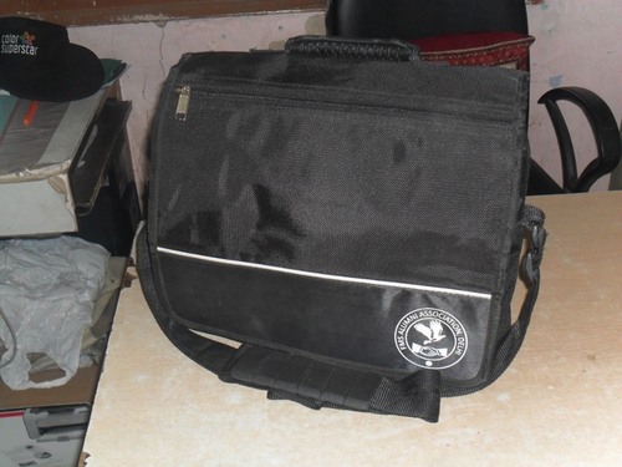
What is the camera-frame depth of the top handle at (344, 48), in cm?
82.9
